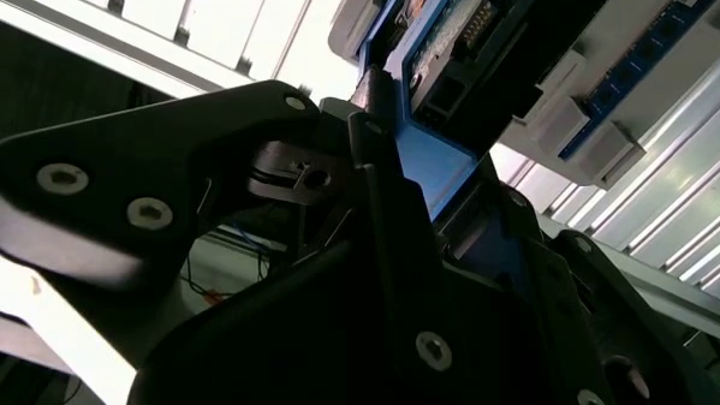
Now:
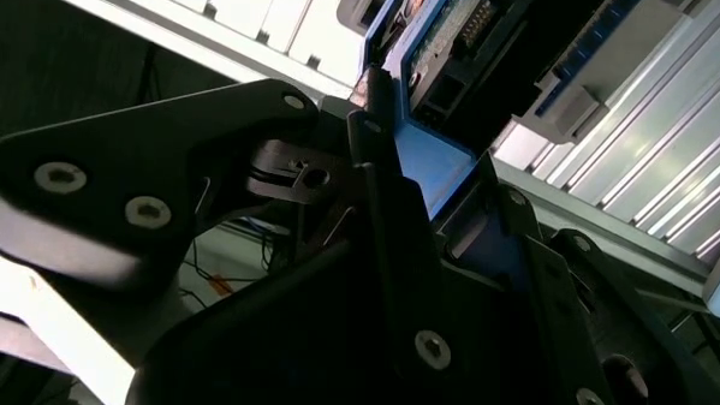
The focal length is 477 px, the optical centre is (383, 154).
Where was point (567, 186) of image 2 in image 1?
[591, 230]
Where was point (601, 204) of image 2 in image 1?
[628, 249]
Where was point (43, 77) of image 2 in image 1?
[32, 86]
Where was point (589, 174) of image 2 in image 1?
[617, 216]
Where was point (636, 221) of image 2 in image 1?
[667, 266]
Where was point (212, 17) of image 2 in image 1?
[184, 44]
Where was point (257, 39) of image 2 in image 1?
[237, 68]
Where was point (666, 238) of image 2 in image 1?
[700, 284]
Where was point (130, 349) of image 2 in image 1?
on the gripper
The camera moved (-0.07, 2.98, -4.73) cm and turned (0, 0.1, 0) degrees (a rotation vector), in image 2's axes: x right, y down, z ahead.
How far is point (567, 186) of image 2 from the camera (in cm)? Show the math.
Same point in image 1: (591, 230)
Lens distortion: small
With the camera's turn undone = (591, 230) rotated by (0, -0.1, 0) degrees = (590, 230)
Parallax in y = 230 - 186 = 44 px
Pixels from centre = 230 - 154 = 76 px
Depth = (focal length * move down - pixels from centre * move ahead) / parallax = (477 * 2.98 - 76 * (-4.73)) / 44 = (1421.46 - (-359.48)) / 44 = 1780.94 / 44 = 40.5 cm
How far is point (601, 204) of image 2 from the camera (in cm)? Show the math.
Same point in image 1: (628, 249)
Lens distortion: small
With the camera's turn undone = (628, 249) rotated by (0, -0.1, 0) degrees = (627, 249)
Parallax in y = 249 - 204 = 45 px
Pixels from centre = 249 - 154 = 95 px
Depth = (focal length * move down - pixels from centre * move ahead) / parallax = (477 * 2.98 - 95 * (-4.73)) / 45 = (1421.46 - (-449.35)) / 45 = 1870.81 / 45 = 41.6 cm
